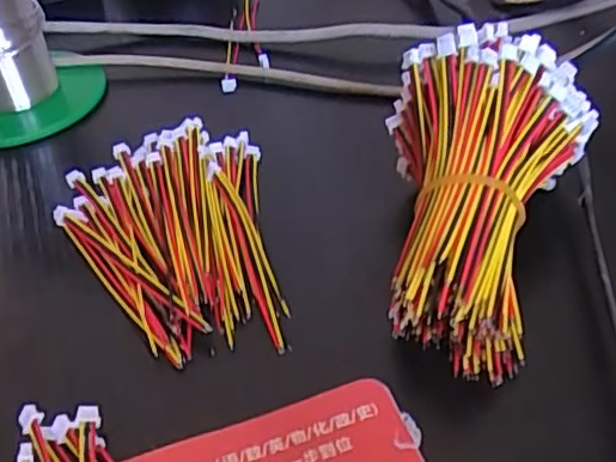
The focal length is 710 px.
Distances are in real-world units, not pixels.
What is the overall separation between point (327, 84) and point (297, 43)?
3.5cm

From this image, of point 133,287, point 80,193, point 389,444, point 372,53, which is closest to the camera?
point 389,444

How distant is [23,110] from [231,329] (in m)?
0.14

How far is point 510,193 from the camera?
177 millimetres

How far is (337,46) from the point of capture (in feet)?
0.95

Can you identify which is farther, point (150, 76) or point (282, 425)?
point (150, 76)

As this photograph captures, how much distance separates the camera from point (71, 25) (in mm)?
306

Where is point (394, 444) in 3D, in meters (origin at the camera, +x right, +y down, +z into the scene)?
(0.019, 0.047, 0.156)

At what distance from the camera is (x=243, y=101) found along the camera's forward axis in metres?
0.28

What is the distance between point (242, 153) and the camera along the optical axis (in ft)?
0.78

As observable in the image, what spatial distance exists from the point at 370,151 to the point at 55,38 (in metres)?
0.15

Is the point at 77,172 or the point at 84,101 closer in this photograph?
the point at 77,172

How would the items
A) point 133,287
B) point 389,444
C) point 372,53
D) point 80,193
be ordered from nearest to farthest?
point 389,444 → point 133,287 → point 80,193 → point 372,53

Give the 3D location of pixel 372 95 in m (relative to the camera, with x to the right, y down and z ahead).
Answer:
(0.024, -0.050, 0.265)

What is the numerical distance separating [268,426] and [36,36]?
0.585 ft

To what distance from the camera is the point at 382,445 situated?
0.16 metres

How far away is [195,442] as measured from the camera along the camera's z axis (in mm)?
161

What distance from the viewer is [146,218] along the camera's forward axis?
8.51 inches

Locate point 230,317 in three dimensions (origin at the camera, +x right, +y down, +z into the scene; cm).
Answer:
(-2.0, 2.3, 18.7)

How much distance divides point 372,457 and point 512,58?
106 mm

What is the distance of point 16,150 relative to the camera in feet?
0.86

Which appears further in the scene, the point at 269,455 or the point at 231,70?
the point at 231,70

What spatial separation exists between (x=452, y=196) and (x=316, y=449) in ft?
0.23
